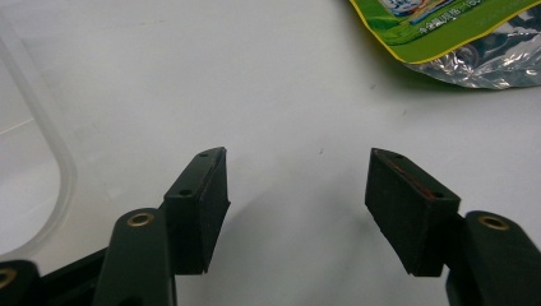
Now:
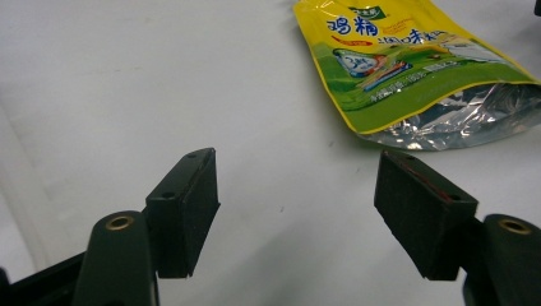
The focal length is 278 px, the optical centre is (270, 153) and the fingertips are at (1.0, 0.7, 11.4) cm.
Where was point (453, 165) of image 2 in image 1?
[516, 107]
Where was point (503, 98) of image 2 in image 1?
out of view
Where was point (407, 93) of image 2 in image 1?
[466, 19]
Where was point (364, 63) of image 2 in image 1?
[406, 3]
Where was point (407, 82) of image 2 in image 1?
[465, 7]
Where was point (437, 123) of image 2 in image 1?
[497, 60]
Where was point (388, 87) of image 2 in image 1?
[441, 16]
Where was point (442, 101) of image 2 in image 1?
[507, 27]
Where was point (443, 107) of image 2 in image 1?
[507, 38]
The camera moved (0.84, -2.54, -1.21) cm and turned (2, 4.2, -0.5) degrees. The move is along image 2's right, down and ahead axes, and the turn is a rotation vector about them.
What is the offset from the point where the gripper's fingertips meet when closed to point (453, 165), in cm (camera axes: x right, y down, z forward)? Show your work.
Same point in image 1: (516, 107)
Lens distortion: small
Corrected for the turn = (516, 107) rotated by (-2, -4.2, 0.5) degrees = (481, 121)
Disparity in y = 121 - 165 = -44 px
Pixels from centre = 121 - 153 = -32 px
Depth = (focal length * move down - pixels from centre * move ahead) / disparity = (278 * (-2.54) - (-32) * (-1.21)) / (-44) = (-706.12 - 38.72) / (-44) = -744.84 / (-44) = 16.9 cm
Right of the camera = (x - centre x) * depth / focal length = (453 - 270) * 16.9 / 278 = 11.1 cm
Down from the camera = (y - centre y) * depth / focal length = (165 - 153) * 16.9 / 278 = 0.7 cm
Offset = (right, down, depth) - fingertips = (11.1, 0.7, 16.9) - (1.0, 0.7, 11.4) = (10.1, 0.0, 5.5) cm
Between the fingers? no
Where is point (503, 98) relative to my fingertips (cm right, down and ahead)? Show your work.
Same point in image 1: out of view, so can't triangulate
Depth ≈ 16.0 cm
Right of the camera ≈ 13.6 cm
Down from the camera ≈ -3.2 cm
Offset = (right, down, depth) - fingertips = (13.6, -3.2, 16.0) - (1.0, 0.7, 11.4) = (12.6, -3.9, 4.6) cm
Between the fingers? no
